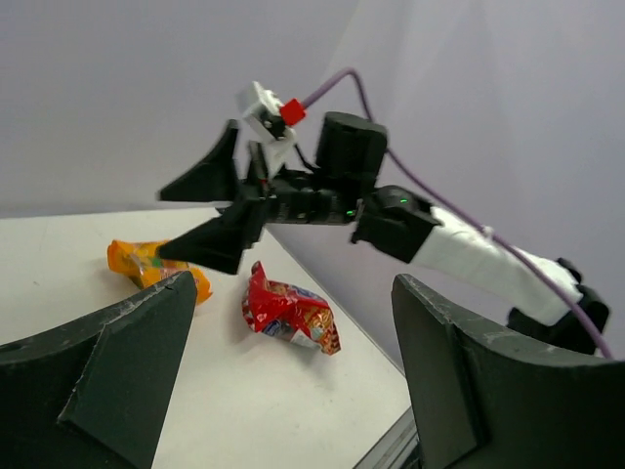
[INFO] sensor-to-pouch at pixel [146, 264] distance: 65 cm
[INFO] range to the red bag at pixel [289, 313]: 75 cm
[INFO] real distance the surface at [495, 53] to the pouch at pixel [146, 264]: 75 cm
[INFO] estimated 3D distance, the red bag at pixel [289, 313] to the surface at [196, 310]: 18 cm
[INFO] range to the surface at [196, 310]: 75 cm
[INFO] farther from viewpoint the surface at [288, 215] vs the surface at [356, 336]: the surface at [356, 336]
[INFO] the surface at [495, 53] observed depth: 73 cm
